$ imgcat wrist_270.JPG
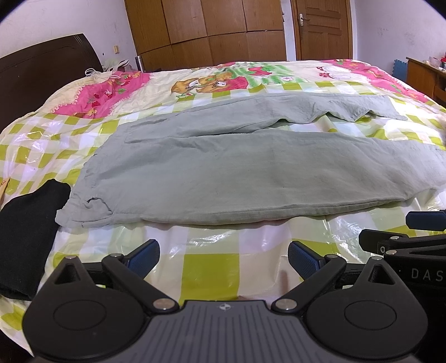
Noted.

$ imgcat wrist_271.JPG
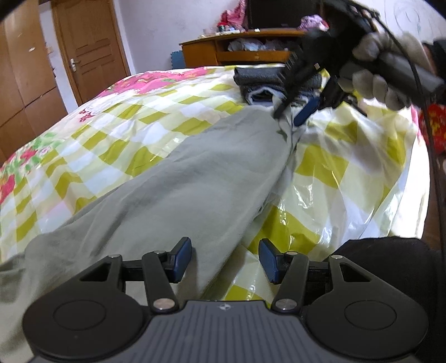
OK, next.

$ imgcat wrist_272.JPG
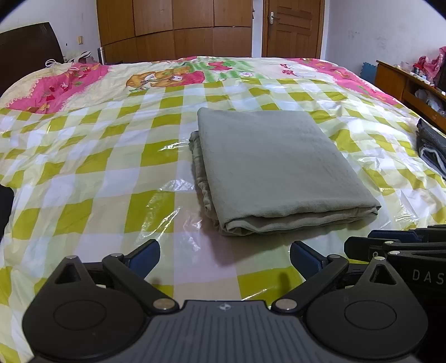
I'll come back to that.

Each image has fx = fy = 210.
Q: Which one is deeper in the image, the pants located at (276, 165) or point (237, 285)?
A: pants located at (276, 165)
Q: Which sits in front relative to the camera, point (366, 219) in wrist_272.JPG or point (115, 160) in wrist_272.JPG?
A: point (366, 219) in wrist_272.JPG
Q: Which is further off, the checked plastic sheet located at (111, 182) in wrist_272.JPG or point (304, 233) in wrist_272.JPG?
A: checked plastic sheet located at (111, 182) in wrist_272.JPG
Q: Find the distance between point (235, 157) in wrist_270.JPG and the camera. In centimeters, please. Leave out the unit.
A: 32.4
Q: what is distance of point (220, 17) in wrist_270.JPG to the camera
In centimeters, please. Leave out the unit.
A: 165.4
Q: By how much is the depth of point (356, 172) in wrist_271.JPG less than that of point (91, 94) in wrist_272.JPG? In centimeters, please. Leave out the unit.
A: 39.4
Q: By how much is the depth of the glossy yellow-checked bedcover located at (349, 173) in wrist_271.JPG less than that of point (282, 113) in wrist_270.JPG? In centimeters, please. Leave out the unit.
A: 20.3
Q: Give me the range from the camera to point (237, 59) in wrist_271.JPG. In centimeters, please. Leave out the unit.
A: 119.9
